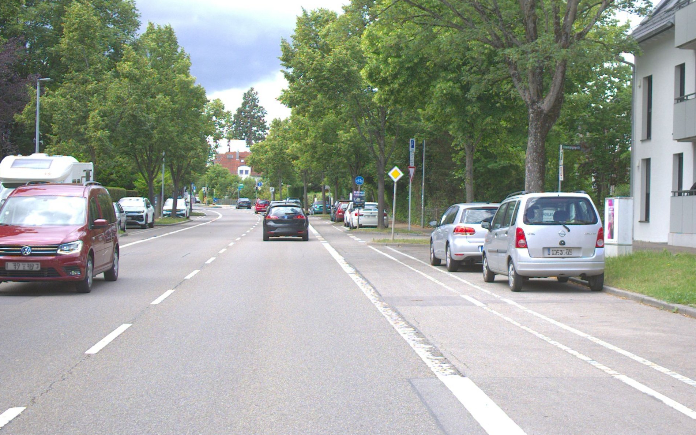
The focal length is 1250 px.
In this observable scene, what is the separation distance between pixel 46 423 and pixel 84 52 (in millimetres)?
45840

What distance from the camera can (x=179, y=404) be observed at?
31.0 ft

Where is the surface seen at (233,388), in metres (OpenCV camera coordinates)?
(-0.94, 1.40, 10.31)

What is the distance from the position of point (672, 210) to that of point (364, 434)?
34700 millimetres

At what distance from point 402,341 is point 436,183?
55.1 metres

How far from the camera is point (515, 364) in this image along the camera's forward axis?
1184 centimetres

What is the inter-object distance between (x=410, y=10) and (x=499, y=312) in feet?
63.2

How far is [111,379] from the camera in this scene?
10.8m

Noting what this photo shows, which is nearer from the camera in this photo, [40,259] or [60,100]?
[40,259]

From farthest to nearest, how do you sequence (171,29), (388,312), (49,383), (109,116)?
(171,29), (109,116), (388,312), (49,383)

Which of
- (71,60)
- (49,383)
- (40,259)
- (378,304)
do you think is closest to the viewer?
(49,383)

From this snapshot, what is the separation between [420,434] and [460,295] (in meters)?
12.3

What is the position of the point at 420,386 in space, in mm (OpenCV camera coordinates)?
(599, 1397, 10424)

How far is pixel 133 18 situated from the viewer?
6278 cm

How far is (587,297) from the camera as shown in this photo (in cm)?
2019

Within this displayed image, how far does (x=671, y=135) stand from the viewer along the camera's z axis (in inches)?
1636

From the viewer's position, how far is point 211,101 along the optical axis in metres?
74.1

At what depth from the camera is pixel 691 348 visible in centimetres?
1332

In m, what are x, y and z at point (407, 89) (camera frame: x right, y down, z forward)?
(2.14, -4.52, 44.61)

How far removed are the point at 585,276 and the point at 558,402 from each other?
11.5m

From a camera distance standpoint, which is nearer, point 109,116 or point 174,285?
point 174,285

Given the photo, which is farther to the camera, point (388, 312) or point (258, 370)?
point (388, 312)

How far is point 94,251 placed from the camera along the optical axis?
67.4 feet
